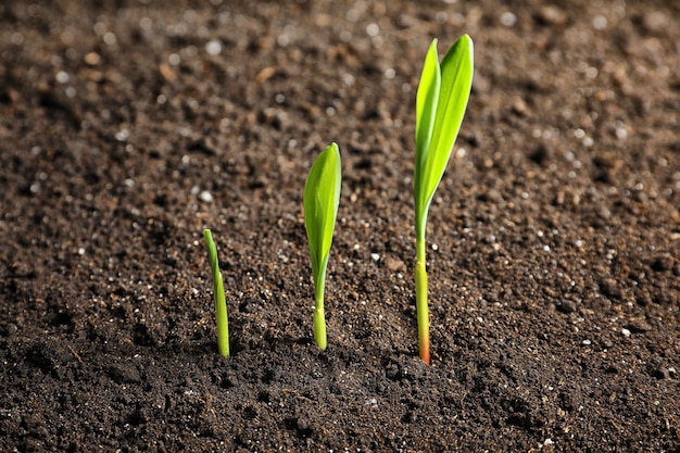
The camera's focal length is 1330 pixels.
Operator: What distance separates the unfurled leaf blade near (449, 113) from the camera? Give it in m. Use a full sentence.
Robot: The unfurled leaf blade near (449, 113) lies at roughly 0.399 meters from the camera.
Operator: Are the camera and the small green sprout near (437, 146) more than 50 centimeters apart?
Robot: nope
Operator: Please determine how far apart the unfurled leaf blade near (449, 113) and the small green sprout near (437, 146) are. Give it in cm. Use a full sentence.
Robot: A string stretched from the unfurled leaf blade near (449, 113) to the small green sprout near (437, 146) would measure 1.0 centimeters.
